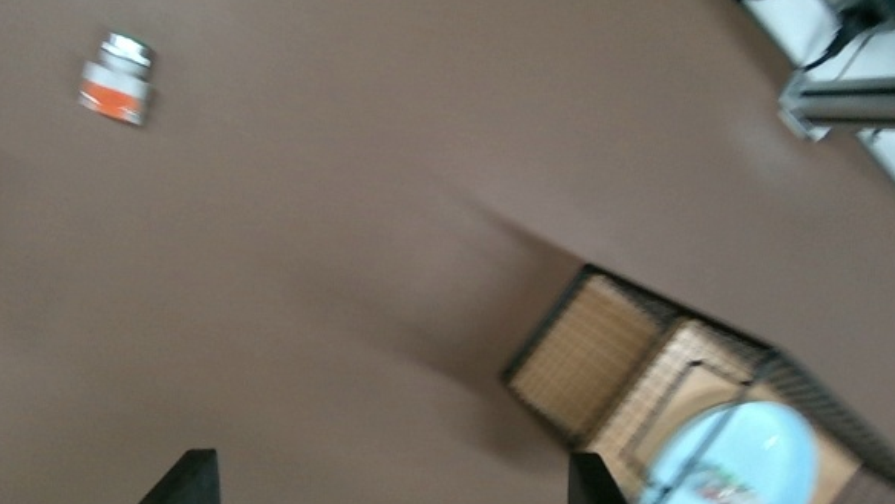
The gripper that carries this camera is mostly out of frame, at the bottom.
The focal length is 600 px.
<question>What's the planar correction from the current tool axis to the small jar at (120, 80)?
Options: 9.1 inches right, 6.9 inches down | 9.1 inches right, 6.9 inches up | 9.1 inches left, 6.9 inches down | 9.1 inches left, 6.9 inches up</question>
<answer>9.1 inches left, 6.9 inches up</answer>
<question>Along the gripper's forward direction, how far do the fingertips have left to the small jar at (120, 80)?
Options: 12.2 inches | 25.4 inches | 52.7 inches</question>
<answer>12.2 inches</answer>
